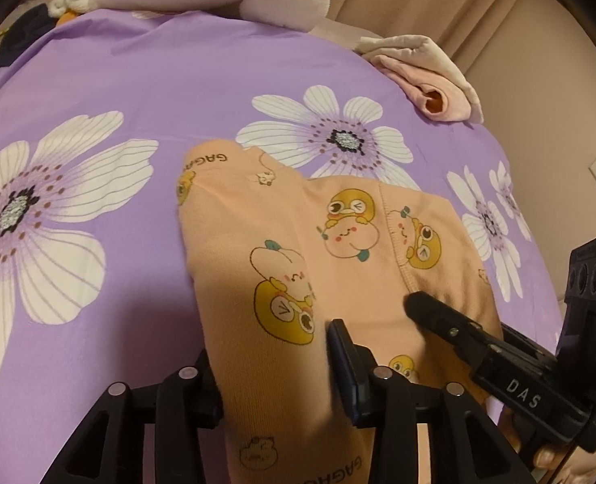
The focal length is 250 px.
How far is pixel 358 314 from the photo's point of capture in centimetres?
12.8

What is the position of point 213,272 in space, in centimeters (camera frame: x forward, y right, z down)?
(8.4, -3.0, 1.0)

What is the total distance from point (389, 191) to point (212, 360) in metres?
0.148

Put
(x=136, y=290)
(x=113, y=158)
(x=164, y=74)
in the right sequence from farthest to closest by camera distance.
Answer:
(x=164, y=74)
(x=113, y=158)
(x=136, y=290)

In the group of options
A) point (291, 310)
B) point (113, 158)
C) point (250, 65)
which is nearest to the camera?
point (291, 310)

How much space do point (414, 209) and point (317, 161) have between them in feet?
0.350

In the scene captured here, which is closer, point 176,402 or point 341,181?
point 176,402

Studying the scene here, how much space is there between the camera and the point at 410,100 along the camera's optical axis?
37.9 centimetres

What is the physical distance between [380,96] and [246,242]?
385 millimetres

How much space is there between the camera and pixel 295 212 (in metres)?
0.142

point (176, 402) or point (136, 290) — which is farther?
point (136, 290)

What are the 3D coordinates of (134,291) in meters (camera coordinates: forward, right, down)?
(0.110, -0.086, 0.025)

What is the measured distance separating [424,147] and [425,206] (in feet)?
0.819

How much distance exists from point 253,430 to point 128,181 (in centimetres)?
16.8

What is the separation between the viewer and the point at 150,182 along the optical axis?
0.488 ft

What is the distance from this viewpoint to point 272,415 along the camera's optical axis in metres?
0.064

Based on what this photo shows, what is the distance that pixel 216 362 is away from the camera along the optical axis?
0.231 feet

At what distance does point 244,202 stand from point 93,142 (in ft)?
0.550

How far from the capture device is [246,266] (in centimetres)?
8.9

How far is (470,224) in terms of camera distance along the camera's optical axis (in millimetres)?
290

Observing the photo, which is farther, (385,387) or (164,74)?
(164,74)

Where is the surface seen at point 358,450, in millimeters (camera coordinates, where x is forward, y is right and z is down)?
(67, 24, 77)

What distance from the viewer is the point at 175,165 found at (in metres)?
0.164
